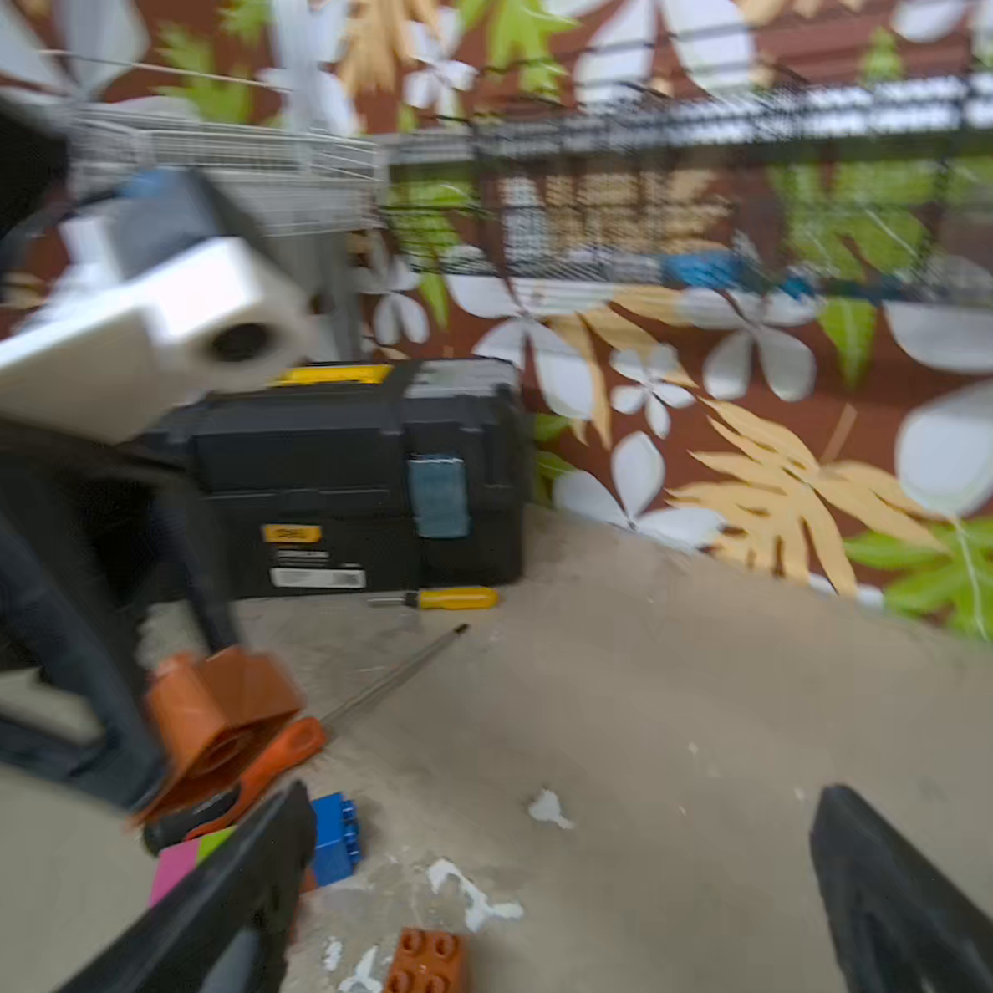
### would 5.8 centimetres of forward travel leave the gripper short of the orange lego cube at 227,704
No.

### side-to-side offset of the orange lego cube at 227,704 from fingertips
Left by 8.1 centimetres.

